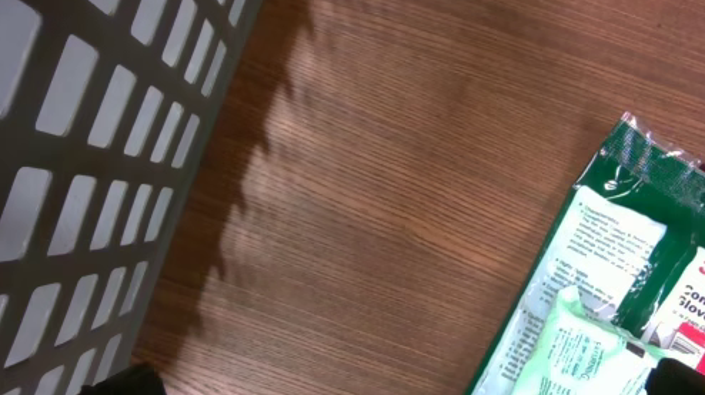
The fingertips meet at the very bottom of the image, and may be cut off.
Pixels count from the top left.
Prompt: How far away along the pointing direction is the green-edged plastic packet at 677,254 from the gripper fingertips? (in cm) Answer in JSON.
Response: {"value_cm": 15.0}

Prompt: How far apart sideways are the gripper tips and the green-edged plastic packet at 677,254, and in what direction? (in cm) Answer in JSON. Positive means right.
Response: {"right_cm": 15.0}

